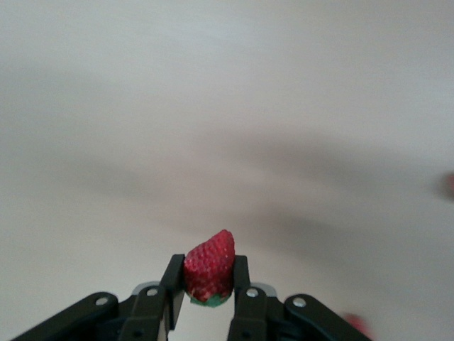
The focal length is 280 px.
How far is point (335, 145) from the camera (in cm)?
26.5
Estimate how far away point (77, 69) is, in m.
0.277
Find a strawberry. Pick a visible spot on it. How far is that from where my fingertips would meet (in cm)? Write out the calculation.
Where the fingertips would meet: pixel (210, 271), depth ≈ 16.4 cm
Strawberry: pixel (208, 263), depth ≈ 14.1 cm
Ahead = object depth − fingertip depth = 14.1 − 16.4 = -2.3 cm
Right of the fingertips ≈ 0.1 cm
Down from the fingertips ≈ -1.3 cm
Total distance = √(ahead² + right² + down²) = √((-2.3)² + 0.1² + (-1.3)²) = 2.6 cm
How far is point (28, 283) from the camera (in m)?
0.366
